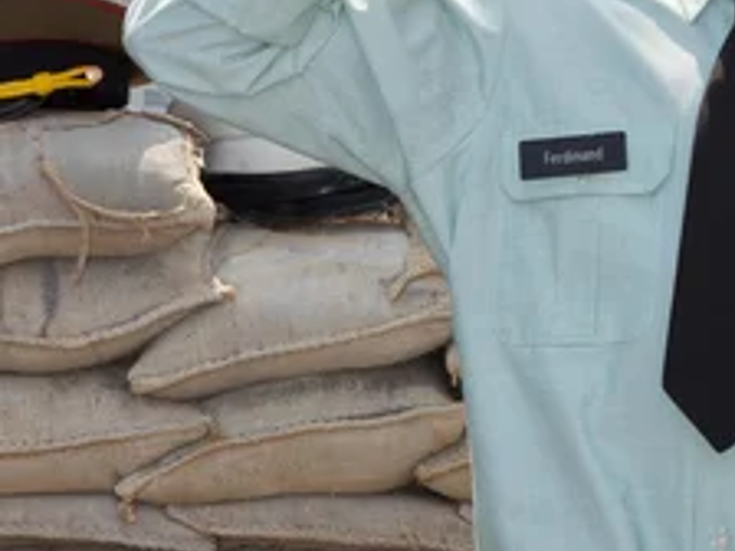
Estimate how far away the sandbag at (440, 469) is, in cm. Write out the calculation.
Edge pixels: (463, 437), (463, 503)
Actual size ≈ 9.8 cm
Size in pixels = 503 − 437 = 66 px
Focal length ≈ 2850 px
Distance = focal length × actual size ÷ size in pixels = 2850 × 9.8 ÷ 66 = 423.2 cm
